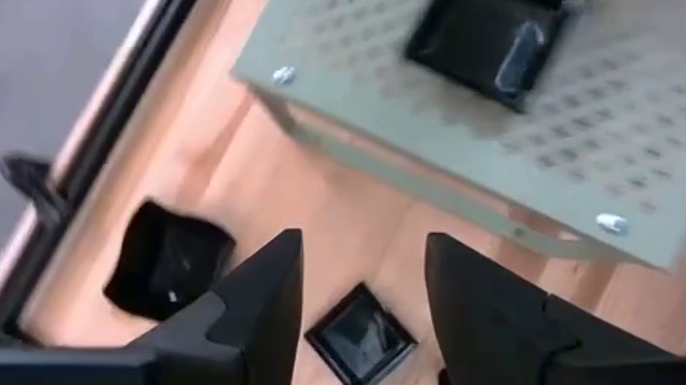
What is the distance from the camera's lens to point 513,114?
22.3 cm

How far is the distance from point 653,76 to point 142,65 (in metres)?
0.366

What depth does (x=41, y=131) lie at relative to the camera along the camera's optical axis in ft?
4.531

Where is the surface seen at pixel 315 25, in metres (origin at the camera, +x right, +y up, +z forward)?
(-0.014, 0.086, 0.240)

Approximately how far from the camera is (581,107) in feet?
0.721

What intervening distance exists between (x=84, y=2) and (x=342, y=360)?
1.500 m

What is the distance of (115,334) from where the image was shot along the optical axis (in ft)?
1.262

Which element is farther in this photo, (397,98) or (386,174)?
(386,174)

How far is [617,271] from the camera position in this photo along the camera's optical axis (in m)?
0.350

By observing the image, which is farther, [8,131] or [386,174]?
[8,131]

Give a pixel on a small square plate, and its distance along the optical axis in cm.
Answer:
(362, 337), 36.1 cm

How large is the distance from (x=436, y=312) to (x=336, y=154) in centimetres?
29.2

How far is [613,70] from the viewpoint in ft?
0.721

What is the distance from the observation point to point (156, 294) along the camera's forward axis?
1.219 ft

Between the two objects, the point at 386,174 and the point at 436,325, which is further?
the point at 386,174

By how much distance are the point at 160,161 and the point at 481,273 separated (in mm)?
365

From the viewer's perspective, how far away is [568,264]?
0.355m

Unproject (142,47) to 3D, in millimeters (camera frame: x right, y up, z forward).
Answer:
(-173, 125, 399)
